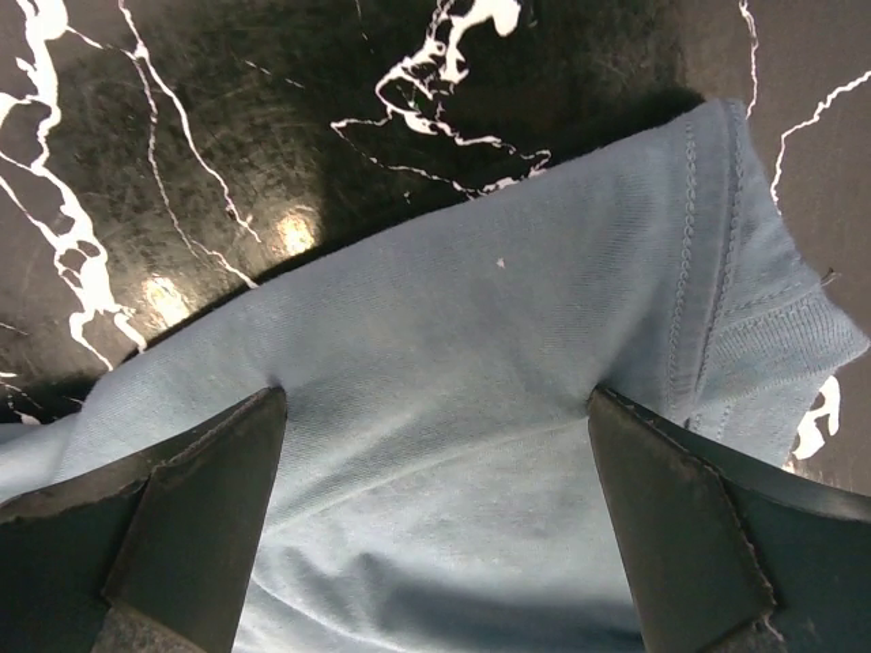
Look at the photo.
Question: Euclidean distance, fingertips → the grey-blue cloth at pixel (437,353)? Tell me briefly.
Answer: 2 cm in a straight line.

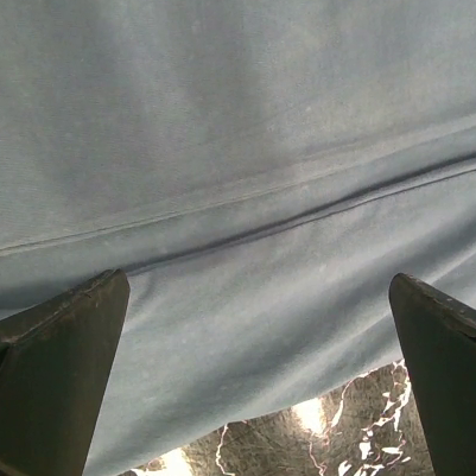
Question: Euclidean distance, fingertips → the grey-blue cloth at pixel (266,125)? Tell me briefly.
Answer: 8 cm in a straight line.

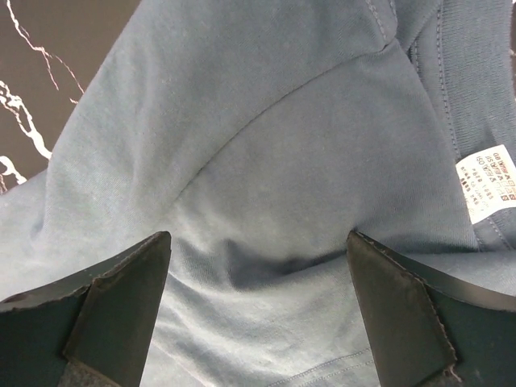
Question: Euclidean distance, fingertips → the grey-blue cloth at pixel (259,131)? Tell me briefly.
Answer: 5 cm in a straight line.

